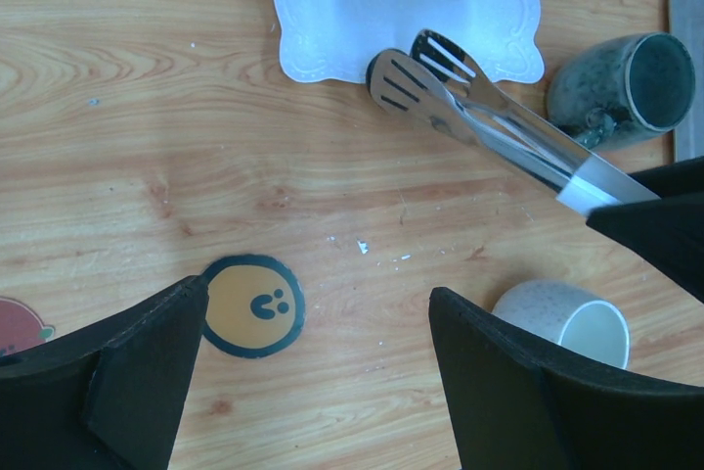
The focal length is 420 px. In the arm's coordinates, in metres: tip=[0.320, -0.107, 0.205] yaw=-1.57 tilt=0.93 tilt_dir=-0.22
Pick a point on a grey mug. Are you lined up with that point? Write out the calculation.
Grey mug: at (621, 92)
Spot straight below the gripper: (249, 266)
Offset right in the picture ~ 0.280 m
Offset up in the picture ~ 0.145 m
Picture right, in the arm's axes = (cos(yaw), sin(yaw)) = (cos(-1.57), sin(-1.57)) = (0.001, -1.000)
Picture up, in the arm's axes = (-sin(yaw), cos(yaw)) = (1.000, 0.001)
Move = offset right * picture right + offset up * picture up = 0.280 * (0.001, -1.000) + 0.145 * (1.000, 0.001) = (0.145, -0.280) m
Target = tip + move = (0.320, -0.107) + (0.145, -0.280) = (0.465, -0.387) m
Distance to move = sqrt(0.145**2 + (-0.280)**2) = 0.315 m
Lined up (within 0.02 m)? 0.315 >= 0.02, so no
